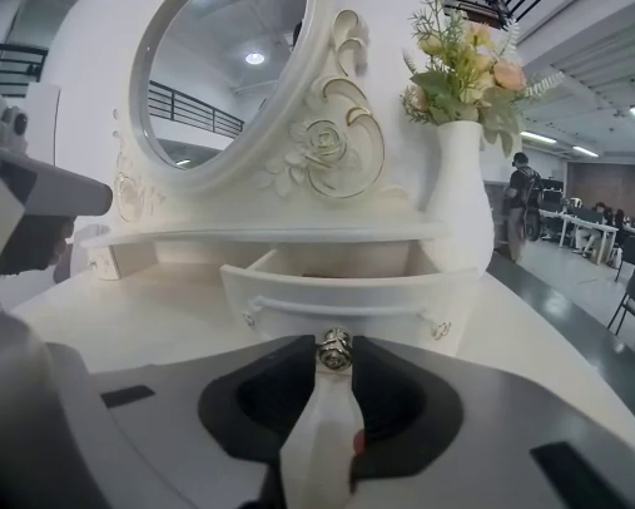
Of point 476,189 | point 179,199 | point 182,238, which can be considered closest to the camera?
point 476,189

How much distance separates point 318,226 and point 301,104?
20.5cm

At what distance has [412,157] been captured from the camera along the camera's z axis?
0.24 metres

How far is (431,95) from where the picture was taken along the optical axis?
0.15 metres

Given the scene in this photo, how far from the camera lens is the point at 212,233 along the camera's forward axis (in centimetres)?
19.3

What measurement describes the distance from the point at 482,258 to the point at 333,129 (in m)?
0.25

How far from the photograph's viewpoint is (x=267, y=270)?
0.532ft

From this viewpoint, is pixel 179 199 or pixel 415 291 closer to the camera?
pixel 415 291

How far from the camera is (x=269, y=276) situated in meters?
0.12

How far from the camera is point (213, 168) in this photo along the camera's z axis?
0.28m

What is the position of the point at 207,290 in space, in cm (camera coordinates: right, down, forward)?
(-16.2, 5.3, 26.1)

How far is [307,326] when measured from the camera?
0.12 meters

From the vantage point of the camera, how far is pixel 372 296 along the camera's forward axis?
0.343 ft

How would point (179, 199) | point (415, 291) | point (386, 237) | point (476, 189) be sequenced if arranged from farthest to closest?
point (179, 199)
point (476, 189)
point (386, 237)
point (415, 291)

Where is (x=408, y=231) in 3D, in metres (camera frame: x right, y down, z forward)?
(0.074, -0.018, 0.141)

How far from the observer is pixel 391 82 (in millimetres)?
202

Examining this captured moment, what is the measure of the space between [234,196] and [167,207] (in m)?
0.19

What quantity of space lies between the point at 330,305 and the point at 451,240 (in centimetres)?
16.6

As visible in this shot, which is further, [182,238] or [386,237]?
[182,238]

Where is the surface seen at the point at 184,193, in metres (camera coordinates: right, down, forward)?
(-0.253, -0.110, 0.313)

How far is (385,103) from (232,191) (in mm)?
277

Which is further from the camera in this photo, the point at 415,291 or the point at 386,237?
the point at 386,237

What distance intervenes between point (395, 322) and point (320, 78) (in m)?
0.31
